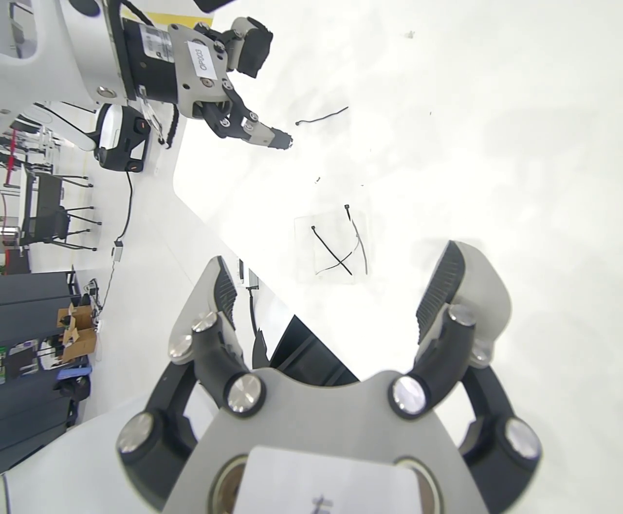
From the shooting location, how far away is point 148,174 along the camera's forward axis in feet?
7.919

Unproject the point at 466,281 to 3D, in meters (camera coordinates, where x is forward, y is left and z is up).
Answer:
(0.081, -0.051, -0.015)

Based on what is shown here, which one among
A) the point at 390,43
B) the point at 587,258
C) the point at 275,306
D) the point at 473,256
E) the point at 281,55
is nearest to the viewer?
the point at 473,256

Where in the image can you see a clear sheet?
(303, 229)

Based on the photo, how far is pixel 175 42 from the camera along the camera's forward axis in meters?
0.193

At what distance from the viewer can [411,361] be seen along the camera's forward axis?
0.260 meters

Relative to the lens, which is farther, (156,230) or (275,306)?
(156,230)

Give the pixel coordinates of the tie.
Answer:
(323,118)

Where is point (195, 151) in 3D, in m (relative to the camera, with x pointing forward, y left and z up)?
(0.546, 0.341, 0.224)

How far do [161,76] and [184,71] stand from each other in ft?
0.064

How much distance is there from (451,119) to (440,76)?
0.053 m

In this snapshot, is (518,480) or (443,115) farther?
(443,115)

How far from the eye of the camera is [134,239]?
2658 millimetres

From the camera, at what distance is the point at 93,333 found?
3.461m

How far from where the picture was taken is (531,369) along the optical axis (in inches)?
7.95

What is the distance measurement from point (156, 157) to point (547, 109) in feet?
9.911

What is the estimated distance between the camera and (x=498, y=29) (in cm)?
21.8

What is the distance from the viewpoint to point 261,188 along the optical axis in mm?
411

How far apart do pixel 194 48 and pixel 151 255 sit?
2.888m
